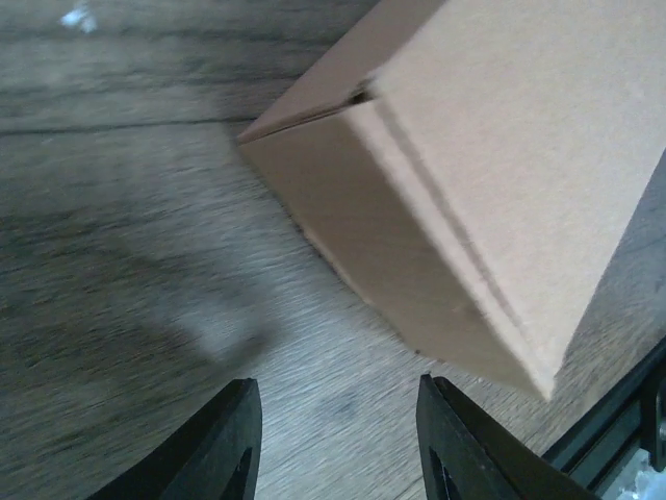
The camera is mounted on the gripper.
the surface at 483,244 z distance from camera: 0.083 m
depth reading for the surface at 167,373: 0.099 m
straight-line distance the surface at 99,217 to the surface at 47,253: 0.012 m
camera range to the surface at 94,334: 0.090 m
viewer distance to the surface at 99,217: 0.088 m
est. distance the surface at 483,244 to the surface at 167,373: 0.080 m
